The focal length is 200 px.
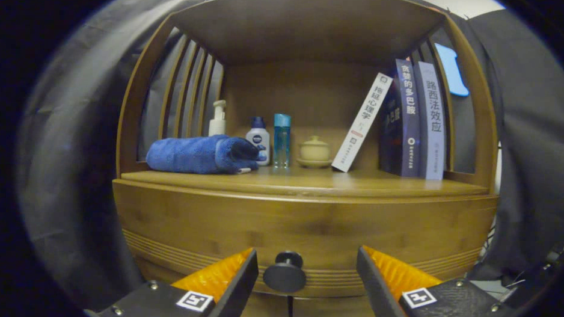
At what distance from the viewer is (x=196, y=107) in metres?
0.441

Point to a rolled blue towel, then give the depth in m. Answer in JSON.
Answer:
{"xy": [199, 154], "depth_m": 0.265}

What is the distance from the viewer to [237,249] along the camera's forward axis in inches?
7.01

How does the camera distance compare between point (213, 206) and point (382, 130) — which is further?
point (382, 130)

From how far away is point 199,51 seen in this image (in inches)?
15.87

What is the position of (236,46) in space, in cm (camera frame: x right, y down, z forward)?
(-13.6, -35.2, 44.2)

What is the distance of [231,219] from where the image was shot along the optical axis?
0.179m

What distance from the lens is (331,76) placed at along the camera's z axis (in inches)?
20.55

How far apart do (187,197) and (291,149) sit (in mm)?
378

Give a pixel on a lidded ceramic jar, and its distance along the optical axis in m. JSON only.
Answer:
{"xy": [314, 151], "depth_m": 0.426}

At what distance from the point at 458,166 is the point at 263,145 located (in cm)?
68.8

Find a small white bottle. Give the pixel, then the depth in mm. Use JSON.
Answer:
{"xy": [258, 138], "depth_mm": 480}

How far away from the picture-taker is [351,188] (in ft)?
0.610

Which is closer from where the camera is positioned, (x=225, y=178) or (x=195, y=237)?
(x=195, y=237)

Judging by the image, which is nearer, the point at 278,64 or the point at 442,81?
the point at 442,81

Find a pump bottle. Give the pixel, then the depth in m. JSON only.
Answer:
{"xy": [217, 118], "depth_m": 0.470}

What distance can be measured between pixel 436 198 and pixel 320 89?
464 millimetres

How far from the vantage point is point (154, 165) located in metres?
0.279

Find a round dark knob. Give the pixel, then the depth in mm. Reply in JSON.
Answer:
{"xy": [285, 272], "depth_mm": 142}

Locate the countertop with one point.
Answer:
[304, 183]

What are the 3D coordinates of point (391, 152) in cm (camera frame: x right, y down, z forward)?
(22.5, -1.9, 36.5)

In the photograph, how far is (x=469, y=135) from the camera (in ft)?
1.611

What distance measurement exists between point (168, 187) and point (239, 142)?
0.139 meters
